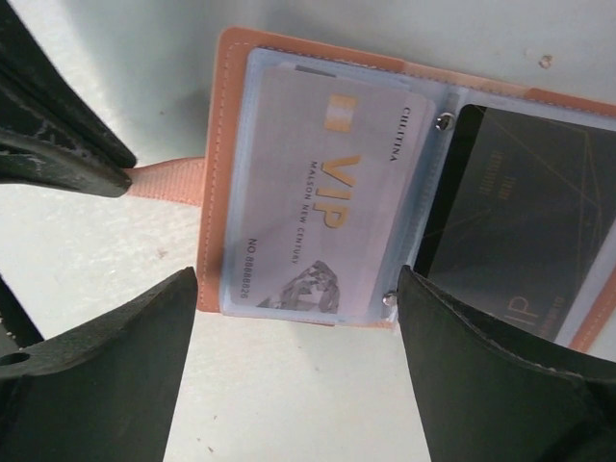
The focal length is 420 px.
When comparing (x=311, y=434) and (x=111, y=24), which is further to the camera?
(x=311, y=434)

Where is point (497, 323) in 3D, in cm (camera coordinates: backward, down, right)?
(-9.7, 2.2, 4.4)

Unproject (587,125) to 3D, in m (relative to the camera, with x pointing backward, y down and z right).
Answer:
(-0.135, -0.034, 0.091)

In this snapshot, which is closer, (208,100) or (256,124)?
(256,124)

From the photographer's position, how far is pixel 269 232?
5.69 inches

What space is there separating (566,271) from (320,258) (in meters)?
0.091

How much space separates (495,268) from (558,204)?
0.030 meters

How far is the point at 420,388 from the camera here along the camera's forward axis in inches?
4.78

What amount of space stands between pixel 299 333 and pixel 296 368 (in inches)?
0.79

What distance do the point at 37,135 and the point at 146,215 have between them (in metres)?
0.085

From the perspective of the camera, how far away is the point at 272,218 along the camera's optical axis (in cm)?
14.2

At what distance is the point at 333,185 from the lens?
139mm

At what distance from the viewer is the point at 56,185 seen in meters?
0.121

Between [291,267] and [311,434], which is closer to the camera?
[291,267]

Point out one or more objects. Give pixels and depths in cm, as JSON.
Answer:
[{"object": "silver card", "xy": [321, 202], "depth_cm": 14.0}, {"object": "black card", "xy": [533, 212], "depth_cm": 14.5}]

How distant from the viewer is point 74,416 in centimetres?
6.7

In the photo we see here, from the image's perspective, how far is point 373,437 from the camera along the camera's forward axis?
0.675 ft

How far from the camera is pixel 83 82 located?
0.156 meters
